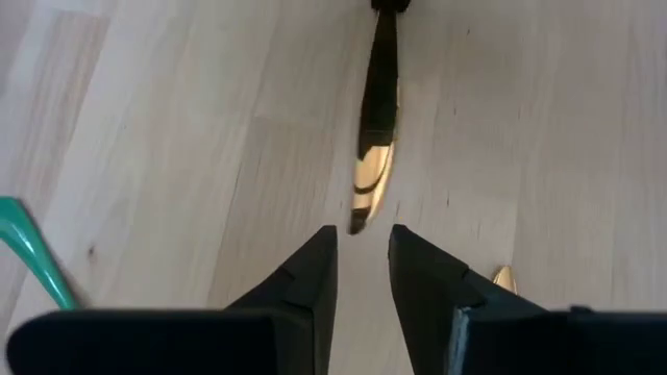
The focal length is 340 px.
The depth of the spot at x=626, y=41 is 17.6 cm.
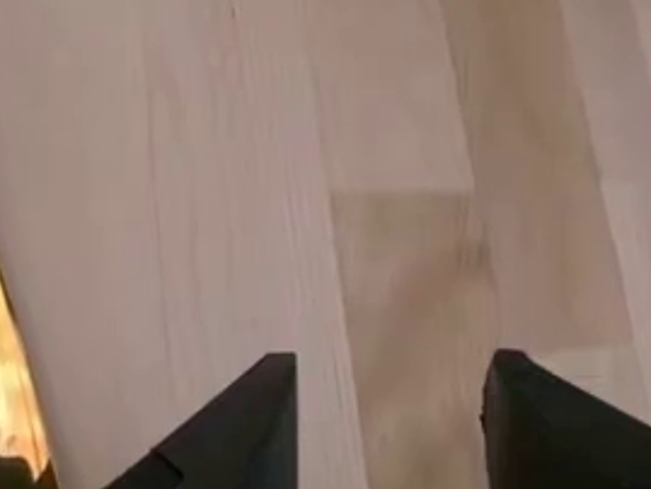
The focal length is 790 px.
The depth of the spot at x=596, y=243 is 24.1 cm.
